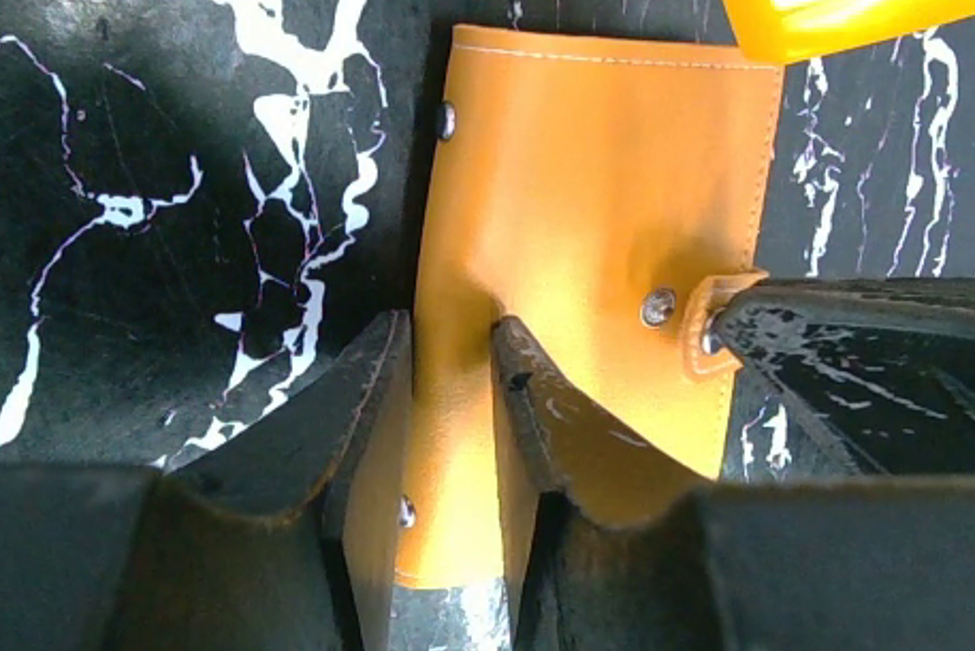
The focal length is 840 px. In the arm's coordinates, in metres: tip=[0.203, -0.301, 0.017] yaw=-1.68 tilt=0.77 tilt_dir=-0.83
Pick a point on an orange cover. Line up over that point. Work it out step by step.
Orange cover: pixel (598, 178)
Spot straight below the gripper: (446, 335)
Gap right in the image ≈ 0.027 m
Gap up in the image ≈ 0.026 m
Image right, in the arm's axes = (cos(yaw), sin(yaw)) = (cos(-1.68), sin(-1.68)) = (-0.109, -0.994)
Image up, in the arm's axes = (-sin(yaw), cos(yaw)) = (0.994, -0.109)
Move = gap right × image right + gap up × image up = 0.027 × (-0.109, -0.994) + 0.026 × (0.994, -0.109) = (0.023, -0.030) m
New position = tip + move = (0.203, -0.301) + (0.023, -0.030) = (0.226, -0.331) m
Distance to move = √(0.023² + (-0.030)²) = 0.038 m
Already lined up (within 0.02 m)? 0.038 ≥ 0.02, so no
